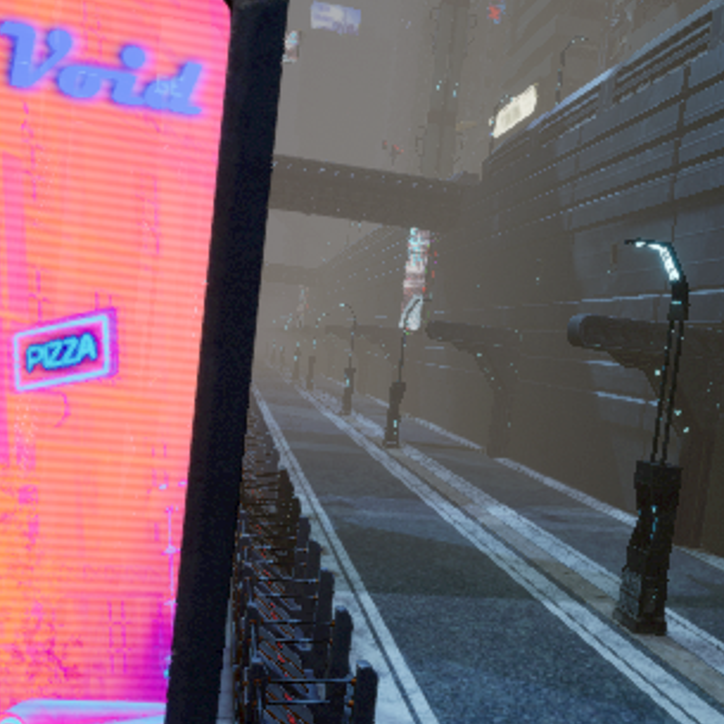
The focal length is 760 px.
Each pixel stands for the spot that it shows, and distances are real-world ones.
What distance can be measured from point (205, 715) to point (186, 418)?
82.4 ft

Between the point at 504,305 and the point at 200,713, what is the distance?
31.0 meters

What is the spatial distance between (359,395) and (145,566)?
44508mm

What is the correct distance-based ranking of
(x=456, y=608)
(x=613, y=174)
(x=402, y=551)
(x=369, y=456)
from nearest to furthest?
(x=456, y=608) < (x=402, y=551) < (x=613, y=174) < (x=369, y=456)

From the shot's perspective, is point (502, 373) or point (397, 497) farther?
point (502, 373)

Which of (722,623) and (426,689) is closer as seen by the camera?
(426,689)

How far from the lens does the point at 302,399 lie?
46.2m

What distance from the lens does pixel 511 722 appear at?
25.6ft

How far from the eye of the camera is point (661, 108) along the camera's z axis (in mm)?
21120

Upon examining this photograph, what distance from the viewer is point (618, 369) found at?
849 inches

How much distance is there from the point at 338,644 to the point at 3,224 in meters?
5.09

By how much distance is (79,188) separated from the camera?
7.44 m

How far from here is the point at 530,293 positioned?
2906 centimetres

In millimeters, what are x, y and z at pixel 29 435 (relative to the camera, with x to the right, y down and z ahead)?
(-4049, 920, 9268)

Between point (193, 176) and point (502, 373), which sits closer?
point (502, 373)

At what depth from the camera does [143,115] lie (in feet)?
32.5

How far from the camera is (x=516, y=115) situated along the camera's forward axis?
64.8m

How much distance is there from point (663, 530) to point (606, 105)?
18.3 m

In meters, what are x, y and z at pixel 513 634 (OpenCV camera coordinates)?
(2.11, 3.81, 10.35)

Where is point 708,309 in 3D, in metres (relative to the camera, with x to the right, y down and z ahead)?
(8.14, -1.18, 17.82)

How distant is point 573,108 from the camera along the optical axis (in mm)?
27855

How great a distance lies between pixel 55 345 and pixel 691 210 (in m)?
16.8

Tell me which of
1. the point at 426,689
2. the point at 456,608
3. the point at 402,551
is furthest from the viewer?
the point at 402,551
